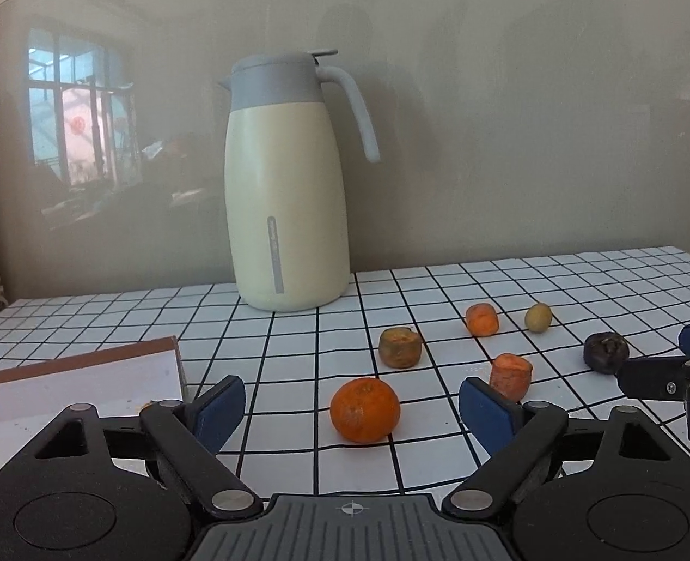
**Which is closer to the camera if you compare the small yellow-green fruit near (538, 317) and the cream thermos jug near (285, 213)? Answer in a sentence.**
The small yellow-green fruit is the nearer one.

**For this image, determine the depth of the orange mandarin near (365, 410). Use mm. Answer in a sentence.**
The depth is 229 mm.

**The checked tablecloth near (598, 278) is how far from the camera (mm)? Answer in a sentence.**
I'd say 452 mm.

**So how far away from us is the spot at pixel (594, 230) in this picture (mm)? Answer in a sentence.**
It's 560 mm away.

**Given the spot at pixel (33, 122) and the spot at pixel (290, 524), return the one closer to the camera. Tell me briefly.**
Should be the spot at pixel (290, 524).

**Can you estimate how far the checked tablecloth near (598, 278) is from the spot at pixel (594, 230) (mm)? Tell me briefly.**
Around 152 mm.

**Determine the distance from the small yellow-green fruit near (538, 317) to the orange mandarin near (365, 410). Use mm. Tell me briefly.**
About 202 mm apart.

